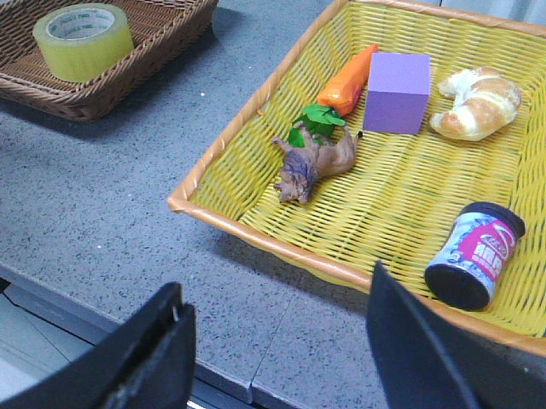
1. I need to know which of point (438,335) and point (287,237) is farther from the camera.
point (287,237)
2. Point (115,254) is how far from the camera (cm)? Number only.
37.2
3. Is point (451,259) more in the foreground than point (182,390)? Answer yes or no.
No
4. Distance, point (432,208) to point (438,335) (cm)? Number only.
33.8
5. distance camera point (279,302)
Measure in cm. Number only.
34.0
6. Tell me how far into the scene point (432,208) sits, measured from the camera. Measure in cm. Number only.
39.7
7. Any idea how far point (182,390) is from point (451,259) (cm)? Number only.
25.3
